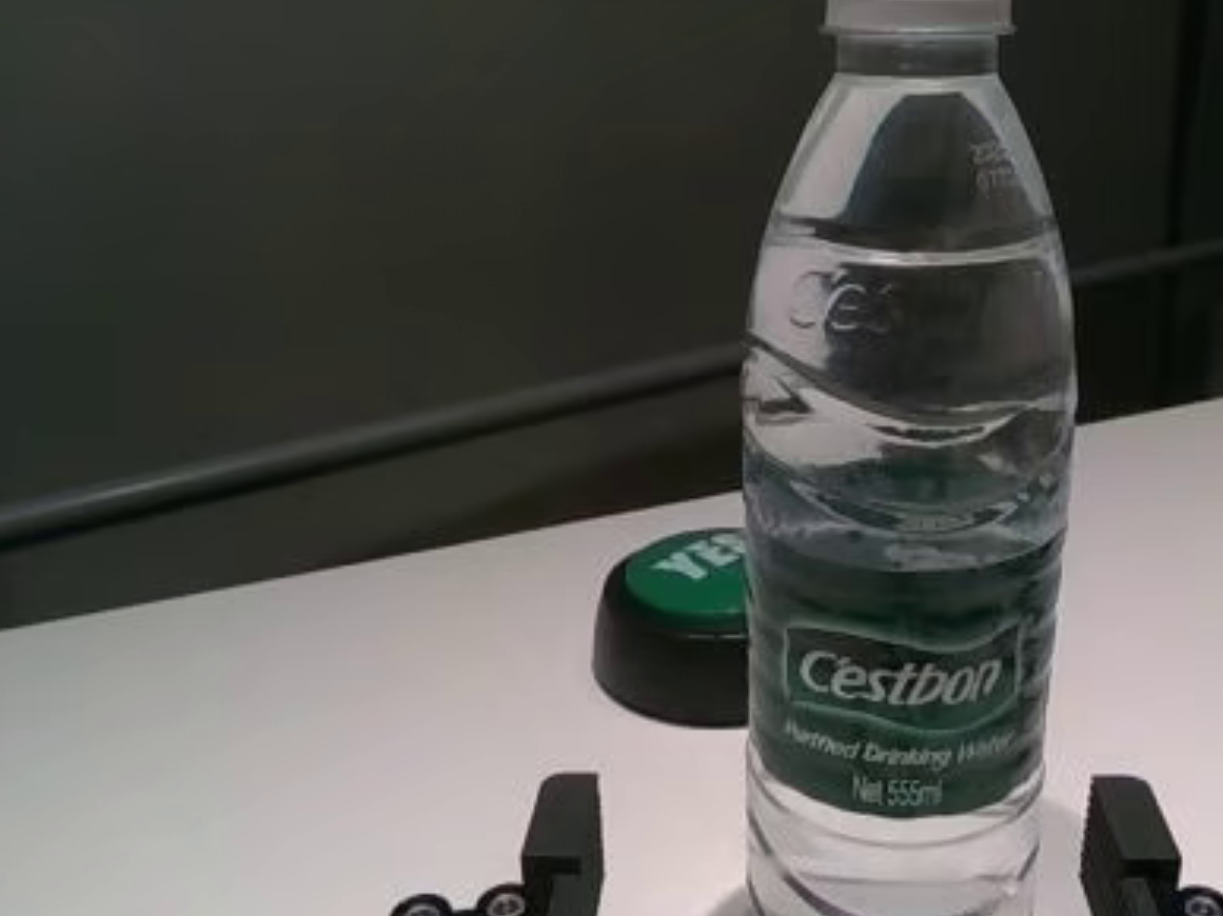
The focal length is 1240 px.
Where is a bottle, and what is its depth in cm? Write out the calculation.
Position in the image: (905, 380)
Endpoints: (744, 476), (1066, 476)
Size in the image = 1066 − 744 = 322 px
Actual size ≈ 6.0 cm
Depth = focal length × actual size / size in the image = 1240 × 6.0 / 322 = 23.1 cm
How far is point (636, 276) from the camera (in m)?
1.002
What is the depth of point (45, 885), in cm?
32.3
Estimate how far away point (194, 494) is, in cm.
70.0
